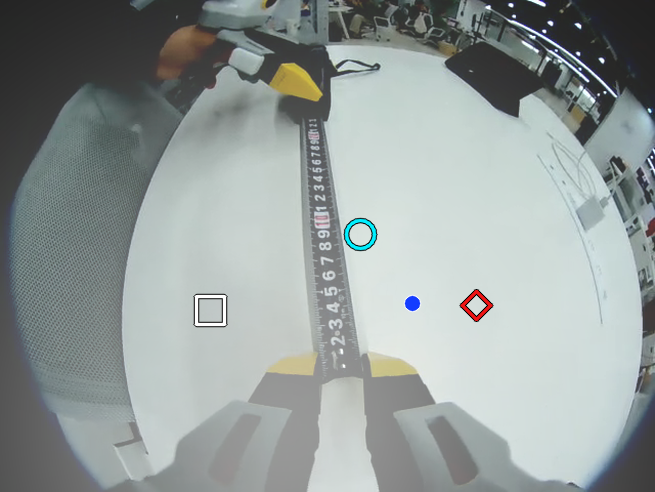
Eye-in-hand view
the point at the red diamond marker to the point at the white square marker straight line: 20 cm
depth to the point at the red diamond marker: 14 cm
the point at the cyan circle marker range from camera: 16 cm
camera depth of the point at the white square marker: 14 cm
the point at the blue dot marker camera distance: 14 cm
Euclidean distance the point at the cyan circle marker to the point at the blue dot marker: 6 cm
